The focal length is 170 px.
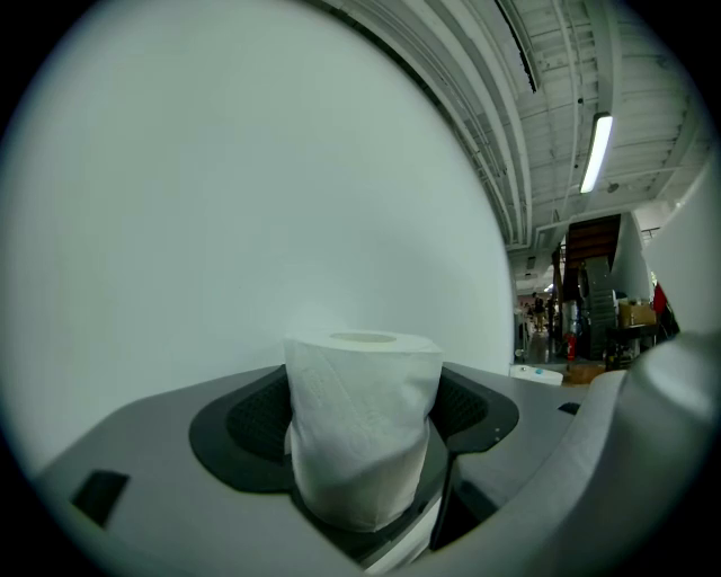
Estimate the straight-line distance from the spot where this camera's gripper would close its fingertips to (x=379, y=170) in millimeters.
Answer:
268

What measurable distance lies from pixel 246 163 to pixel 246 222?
0.058m

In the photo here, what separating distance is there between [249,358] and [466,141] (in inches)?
76.53

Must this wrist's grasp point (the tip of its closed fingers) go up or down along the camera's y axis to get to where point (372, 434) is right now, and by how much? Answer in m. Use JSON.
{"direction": "down", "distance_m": 0.022}

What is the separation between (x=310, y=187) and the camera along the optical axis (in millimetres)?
153

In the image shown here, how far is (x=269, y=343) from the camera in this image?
4.54 inches

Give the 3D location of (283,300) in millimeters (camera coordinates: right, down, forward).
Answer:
(-62, 11, 127)

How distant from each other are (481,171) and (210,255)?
2280mm

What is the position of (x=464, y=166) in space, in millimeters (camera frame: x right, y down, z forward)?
(739, -869, 961)

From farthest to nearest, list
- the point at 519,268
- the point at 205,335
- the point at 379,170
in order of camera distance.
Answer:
1. the point at 519,268
2. the point at 379,170
3. the point at 205,335

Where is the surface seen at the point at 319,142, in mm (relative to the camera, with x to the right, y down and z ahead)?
(-51, -174, 165)

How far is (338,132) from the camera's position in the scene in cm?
18.8

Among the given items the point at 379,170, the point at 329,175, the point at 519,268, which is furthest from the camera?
the point at 519,268

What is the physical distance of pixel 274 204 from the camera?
5.02 inches

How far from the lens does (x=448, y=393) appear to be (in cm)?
7.6

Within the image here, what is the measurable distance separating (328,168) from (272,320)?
0.172 meters

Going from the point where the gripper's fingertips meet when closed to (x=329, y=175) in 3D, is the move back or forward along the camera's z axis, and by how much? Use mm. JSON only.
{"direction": "forward", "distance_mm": 60}

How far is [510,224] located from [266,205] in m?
3.276

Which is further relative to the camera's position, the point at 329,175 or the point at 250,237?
the point at 329,175

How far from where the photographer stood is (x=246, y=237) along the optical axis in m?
0.111

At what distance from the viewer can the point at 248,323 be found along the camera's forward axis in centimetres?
10.7

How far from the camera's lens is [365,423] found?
0.070 m

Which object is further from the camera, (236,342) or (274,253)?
(274,253)

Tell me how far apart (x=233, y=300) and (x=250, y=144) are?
142 millimetres

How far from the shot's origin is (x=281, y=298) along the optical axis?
0.126 m

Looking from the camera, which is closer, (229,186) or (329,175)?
(229,186)

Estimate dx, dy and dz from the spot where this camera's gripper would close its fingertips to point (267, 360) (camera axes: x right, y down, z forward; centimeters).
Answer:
(-7.8, 0.1, 0.2)
